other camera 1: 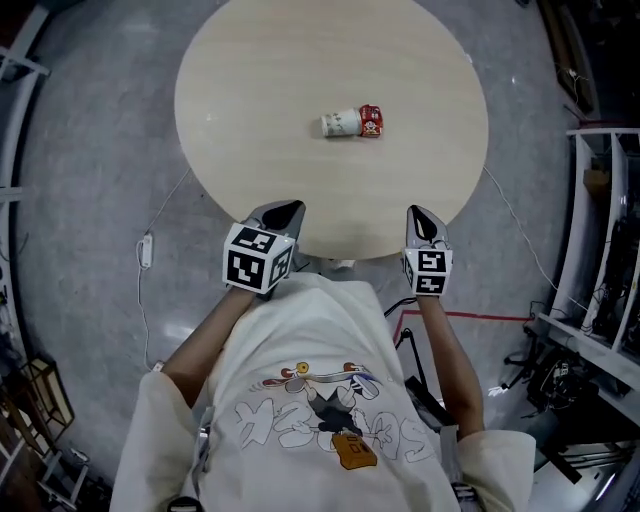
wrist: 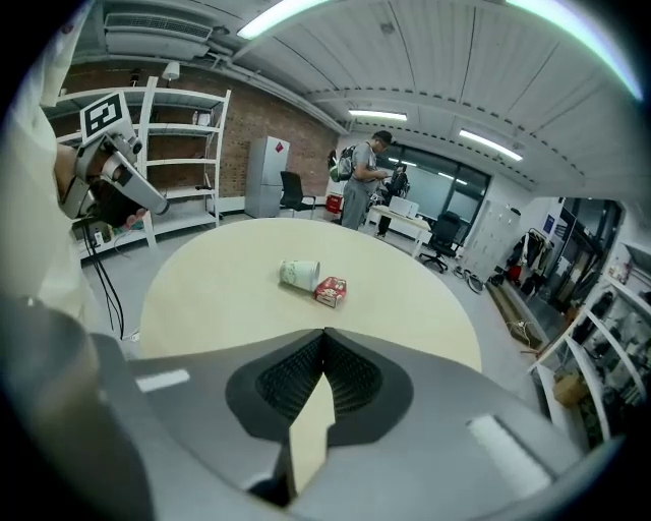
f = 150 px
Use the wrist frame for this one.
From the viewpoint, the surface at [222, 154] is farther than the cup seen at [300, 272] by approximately 1.72 m.
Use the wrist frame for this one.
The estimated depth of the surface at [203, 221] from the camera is 1.87 m.
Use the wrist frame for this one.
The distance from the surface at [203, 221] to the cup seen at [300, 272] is 2.38 m.
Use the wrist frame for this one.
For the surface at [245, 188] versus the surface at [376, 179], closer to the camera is the surface at [376, 179].
